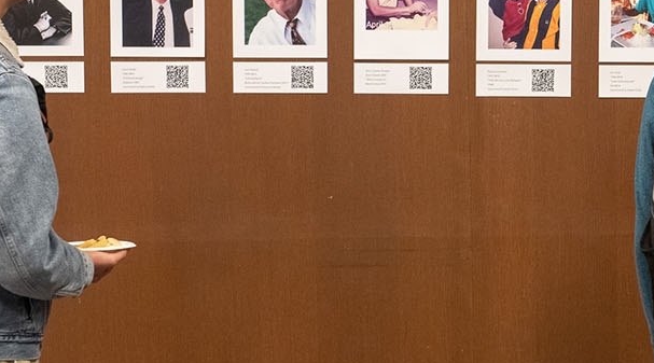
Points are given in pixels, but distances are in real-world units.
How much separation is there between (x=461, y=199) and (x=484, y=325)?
37 centimetres

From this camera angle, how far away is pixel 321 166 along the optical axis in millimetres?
3490

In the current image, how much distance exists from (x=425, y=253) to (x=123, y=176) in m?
0.88

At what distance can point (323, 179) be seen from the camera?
3.49 metres

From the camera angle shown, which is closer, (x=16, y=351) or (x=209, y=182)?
(x=16, y=351)

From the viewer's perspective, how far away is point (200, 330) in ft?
11.7

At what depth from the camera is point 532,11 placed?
3.36 metres

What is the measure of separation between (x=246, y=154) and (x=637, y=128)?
1.10m

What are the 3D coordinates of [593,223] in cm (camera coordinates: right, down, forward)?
(75, 12, 339)

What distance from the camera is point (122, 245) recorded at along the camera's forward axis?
2.53 m

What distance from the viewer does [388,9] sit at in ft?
11.2

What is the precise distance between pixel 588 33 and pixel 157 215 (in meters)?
1.31

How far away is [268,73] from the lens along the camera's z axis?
349 cm

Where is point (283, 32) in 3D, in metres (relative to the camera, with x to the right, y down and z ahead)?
(-0.12, -0.42, 3.47)

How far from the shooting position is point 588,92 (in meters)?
3.36

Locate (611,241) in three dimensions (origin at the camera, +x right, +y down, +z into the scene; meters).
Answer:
(0.80, 0.17, 3.39)

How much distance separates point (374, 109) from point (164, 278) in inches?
30.1

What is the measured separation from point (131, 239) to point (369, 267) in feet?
2.20

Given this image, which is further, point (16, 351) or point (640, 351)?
point (640, 351)

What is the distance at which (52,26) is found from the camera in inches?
140

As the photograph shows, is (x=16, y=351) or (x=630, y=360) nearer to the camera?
(x=16, y=351)
